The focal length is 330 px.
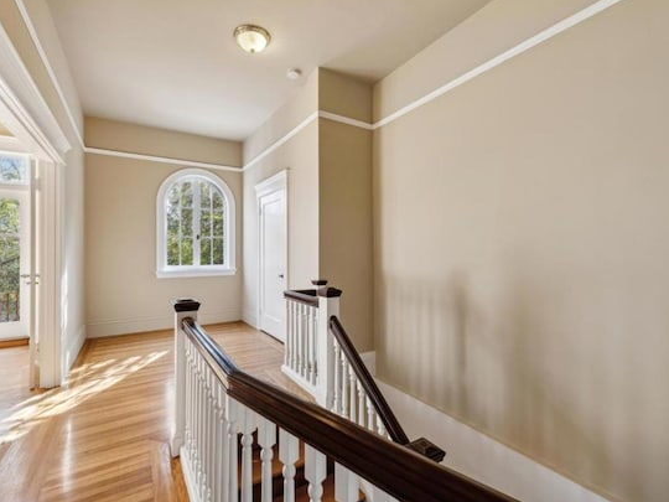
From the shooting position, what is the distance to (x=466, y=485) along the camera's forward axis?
0.53m

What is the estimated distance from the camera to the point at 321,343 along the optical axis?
2.55m

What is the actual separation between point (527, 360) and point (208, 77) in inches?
150

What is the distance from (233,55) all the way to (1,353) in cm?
414

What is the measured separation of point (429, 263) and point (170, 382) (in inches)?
101

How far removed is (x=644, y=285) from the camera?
187 centimetres

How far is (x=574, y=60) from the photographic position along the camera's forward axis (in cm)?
212

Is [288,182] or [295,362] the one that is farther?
[288,182]

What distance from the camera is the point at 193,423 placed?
172 cm

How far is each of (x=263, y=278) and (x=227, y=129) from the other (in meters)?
2.26

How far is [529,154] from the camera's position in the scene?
7.66 ft

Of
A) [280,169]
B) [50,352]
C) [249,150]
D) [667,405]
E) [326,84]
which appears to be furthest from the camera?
[249,150]

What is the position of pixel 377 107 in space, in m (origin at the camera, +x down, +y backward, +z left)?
(-1.55, -3.58, -0.45)

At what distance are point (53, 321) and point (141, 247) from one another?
6.50ft

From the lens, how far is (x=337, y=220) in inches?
133

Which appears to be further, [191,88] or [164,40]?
[191,88]

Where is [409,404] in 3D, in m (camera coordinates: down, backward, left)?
(1.45, -3.14, -0.69)

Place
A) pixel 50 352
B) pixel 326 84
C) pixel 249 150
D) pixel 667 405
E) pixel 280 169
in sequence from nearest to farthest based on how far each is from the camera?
pixel 667 405, pixel 50 352, pixel 326 84, pixel 280 169, pixel 249 150

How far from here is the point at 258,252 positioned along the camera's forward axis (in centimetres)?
465

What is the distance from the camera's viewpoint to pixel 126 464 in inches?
73.0

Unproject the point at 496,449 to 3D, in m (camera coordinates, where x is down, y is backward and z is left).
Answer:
(1.45, -2.48, -1.17)

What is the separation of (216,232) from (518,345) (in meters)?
4.36
